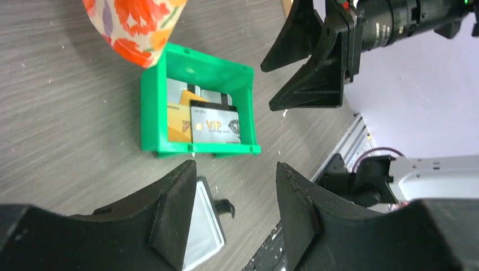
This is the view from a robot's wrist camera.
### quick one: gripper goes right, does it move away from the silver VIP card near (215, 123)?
yes

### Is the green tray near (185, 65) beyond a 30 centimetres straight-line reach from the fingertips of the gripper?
no

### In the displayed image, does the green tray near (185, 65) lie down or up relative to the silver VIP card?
up

